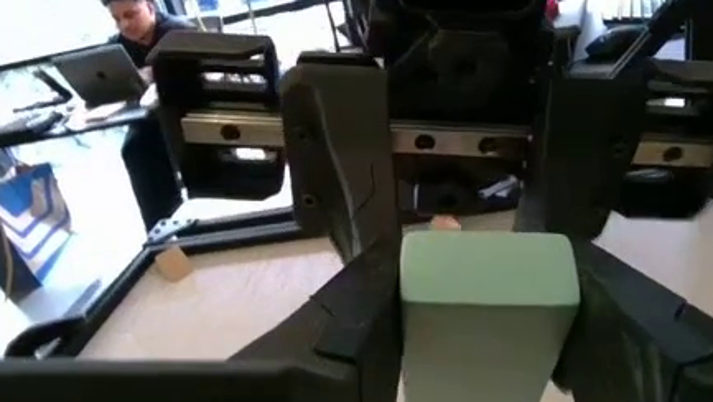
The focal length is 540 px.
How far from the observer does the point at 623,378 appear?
69 millimetres

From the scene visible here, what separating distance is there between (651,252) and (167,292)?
22.21 inches

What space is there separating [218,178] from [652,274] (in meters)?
0.469

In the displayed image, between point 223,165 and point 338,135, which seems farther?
point 223,165

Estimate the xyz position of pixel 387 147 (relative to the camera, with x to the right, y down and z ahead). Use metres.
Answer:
(0.009, -0.015, 0.152)

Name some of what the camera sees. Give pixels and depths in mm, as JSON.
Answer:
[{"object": "block", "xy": [489, 330], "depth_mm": 89}]

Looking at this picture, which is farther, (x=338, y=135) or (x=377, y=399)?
(x=338, y=135)

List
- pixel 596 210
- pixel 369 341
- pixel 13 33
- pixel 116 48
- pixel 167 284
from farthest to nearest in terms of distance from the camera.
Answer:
pixel 13 33 → pixel 116 48 → pixel 167 284 → pixel 596 210 → pixel 369 341

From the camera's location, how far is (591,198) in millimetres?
152

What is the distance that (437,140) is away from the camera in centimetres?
16.7

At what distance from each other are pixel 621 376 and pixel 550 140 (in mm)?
94

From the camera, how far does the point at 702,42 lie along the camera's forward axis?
1.723 feet

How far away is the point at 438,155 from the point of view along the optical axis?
0.171 m

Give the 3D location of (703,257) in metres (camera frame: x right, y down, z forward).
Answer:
(0.344, 0.057, 0.496)

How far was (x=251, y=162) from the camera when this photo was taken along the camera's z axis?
17.6 centimetres

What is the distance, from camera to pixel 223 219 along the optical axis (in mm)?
806

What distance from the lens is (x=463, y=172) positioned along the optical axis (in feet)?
0.573

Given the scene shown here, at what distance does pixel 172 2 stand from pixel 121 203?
129.5cm
